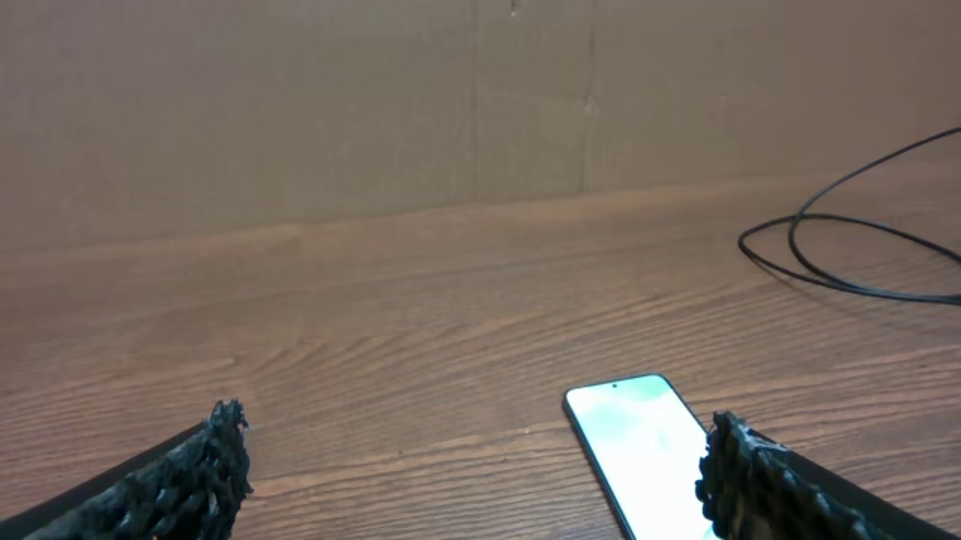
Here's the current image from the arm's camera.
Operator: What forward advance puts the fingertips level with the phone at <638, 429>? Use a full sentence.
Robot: The gripper's remaining advance to be level with the phone at <638, 429> is 0.156 meters.
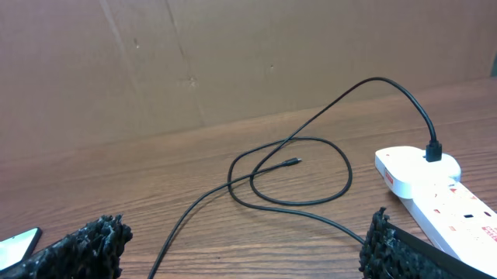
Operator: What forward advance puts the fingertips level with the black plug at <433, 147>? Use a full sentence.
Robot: The gripper's remaining advance to be level with the black plug at <433, 147> is 0.169 meters.
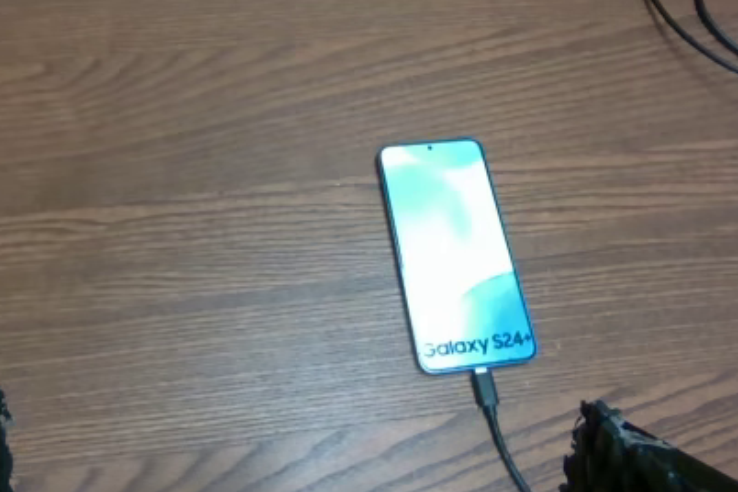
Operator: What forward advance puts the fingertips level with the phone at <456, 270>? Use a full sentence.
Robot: The gripper's remaining advance to be level with the phone at <456, 270> is 0.263 meters.
